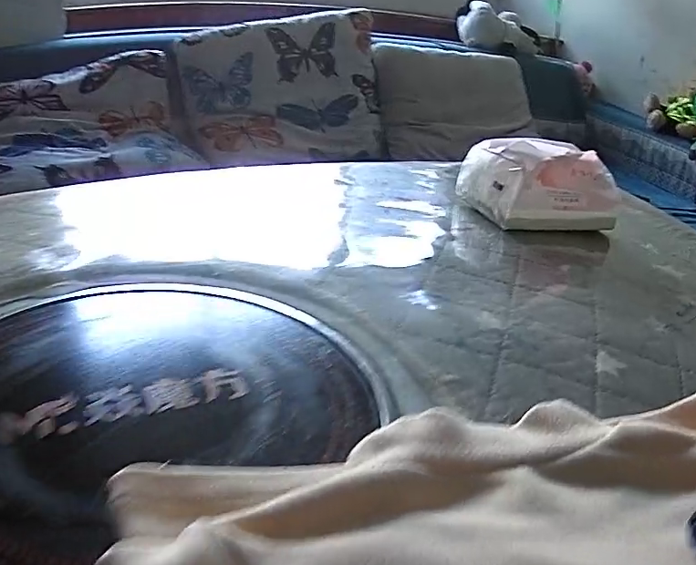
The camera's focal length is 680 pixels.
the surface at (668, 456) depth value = 0.8 ft.
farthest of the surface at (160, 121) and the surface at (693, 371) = The surface at (160, 121).
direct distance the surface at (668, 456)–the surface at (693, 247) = 1.4 ft.
